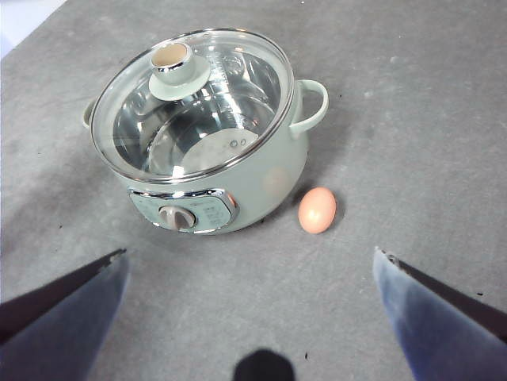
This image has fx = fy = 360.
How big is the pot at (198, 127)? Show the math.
Real span ≈ 24.3 cm
Edges: (134, 203), (284, 53)
Span in the image = sqrt((284 - 134)^2 + (203 - 53)^2) = 212 px
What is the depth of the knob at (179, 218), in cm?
40.2
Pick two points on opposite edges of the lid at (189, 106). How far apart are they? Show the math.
Real span ≈ 23.5 cm
Edges: (93, 137), (291, 74)
Span in the image = sqrt((291 - 93)^2 + (137 - 74)^2) = 208 px
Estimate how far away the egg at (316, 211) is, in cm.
43.8
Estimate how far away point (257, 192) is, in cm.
39.3
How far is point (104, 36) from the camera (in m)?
0.798
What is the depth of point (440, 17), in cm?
59.6
